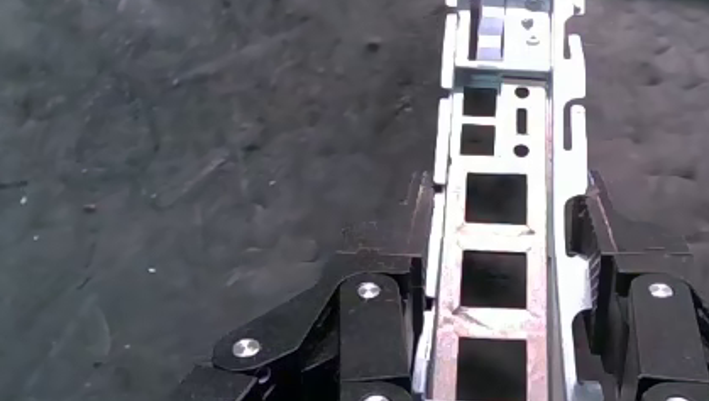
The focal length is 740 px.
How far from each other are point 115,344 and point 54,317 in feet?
0.048

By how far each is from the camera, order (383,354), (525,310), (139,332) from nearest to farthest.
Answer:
(383,354) < (525,310) < (139,332)

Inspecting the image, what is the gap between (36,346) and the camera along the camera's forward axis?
167 mm

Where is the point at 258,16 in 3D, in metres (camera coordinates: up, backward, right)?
(0.050, -0.205, -0.025)

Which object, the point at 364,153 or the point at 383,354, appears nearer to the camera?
the point at 383,354

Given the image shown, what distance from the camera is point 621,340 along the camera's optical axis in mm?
111

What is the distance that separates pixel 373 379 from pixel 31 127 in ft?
0.422

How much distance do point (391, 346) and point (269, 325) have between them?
0.81 inches

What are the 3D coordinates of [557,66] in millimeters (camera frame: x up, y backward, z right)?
(30, -159, 45)

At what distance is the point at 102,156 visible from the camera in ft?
0.611

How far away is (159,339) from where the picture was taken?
167 mm

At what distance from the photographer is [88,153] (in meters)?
0.187

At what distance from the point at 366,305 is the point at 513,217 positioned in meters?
0.057

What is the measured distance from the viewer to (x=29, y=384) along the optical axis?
0.536ft

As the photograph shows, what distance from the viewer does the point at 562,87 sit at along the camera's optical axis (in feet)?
0.512

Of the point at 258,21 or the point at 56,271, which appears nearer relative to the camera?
the point at 56,271

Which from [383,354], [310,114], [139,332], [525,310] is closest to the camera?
[383,354]

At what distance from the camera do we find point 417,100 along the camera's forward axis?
0.636 feet

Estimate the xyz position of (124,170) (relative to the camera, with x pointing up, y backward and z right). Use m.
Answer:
(0.007, -0.185, -0.053)

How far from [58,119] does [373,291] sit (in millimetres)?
112

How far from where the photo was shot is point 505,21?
0.170 meters

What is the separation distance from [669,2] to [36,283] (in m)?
0.185

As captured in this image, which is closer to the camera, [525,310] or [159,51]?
[525,310]
